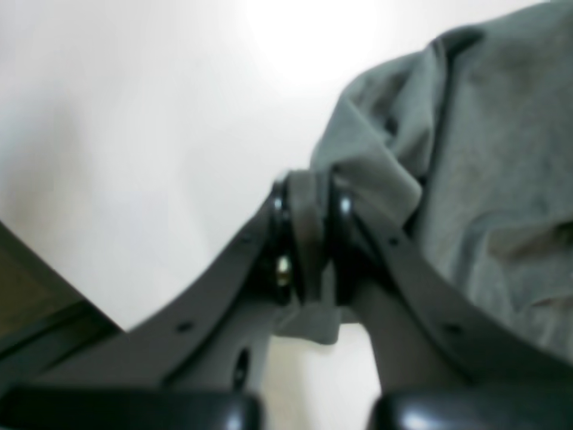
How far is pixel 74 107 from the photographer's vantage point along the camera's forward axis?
8.47 inches

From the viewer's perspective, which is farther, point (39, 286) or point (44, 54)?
point (39, 286)

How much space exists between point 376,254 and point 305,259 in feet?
0.08

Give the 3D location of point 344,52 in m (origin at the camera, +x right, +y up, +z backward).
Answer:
(0.040, 0.110, -0.218)

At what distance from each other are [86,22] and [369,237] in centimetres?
22.7

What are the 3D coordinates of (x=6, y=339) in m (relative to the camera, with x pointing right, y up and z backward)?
(-0.227, -0.102, -0.291)

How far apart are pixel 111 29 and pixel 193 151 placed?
0.09 meters

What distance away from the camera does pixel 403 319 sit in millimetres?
63

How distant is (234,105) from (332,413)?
223 mm

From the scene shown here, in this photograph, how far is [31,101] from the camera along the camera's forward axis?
214 mm

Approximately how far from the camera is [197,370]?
54 mm

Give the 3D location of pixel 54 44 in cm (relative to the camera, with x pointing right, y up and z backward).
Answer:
(-13.9, 10.3, -21.2)

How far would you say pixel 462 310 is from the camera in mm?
58

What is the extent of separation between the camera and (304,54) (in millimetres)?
217

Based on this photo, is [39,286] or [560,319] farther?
[39,286]

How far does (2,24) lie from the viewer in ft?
0.69

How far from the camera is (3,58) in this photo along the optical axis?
212 mm

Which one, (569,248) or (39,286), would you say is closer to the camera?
(569,248)

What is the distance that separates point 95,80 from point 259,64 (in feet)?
0.33

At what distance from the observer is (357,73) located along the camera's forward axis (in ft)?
0.72

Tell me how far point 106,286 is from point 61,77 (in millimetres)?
132
